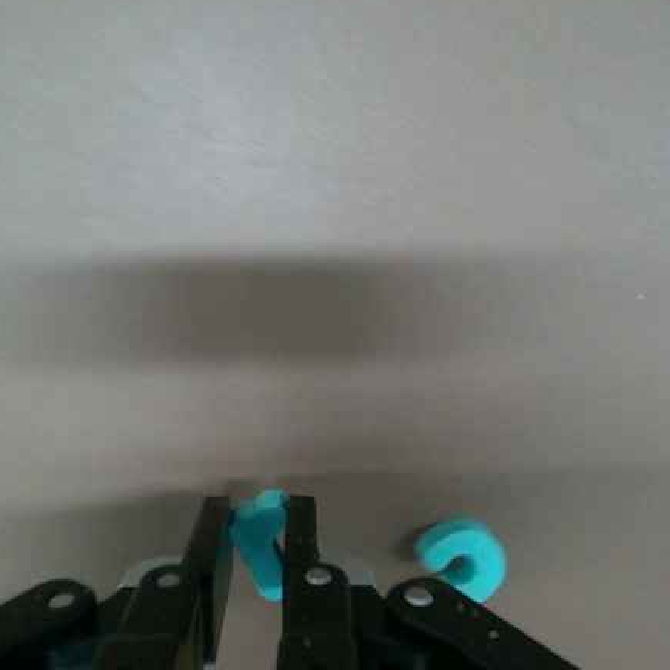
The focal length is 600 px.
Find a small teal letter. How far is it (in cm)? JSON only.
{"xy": [259, 555], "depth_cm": 15.6}
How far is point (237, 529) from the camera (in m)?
0.157
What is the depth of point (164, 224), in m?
0.159
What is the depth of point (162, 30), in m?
0.153
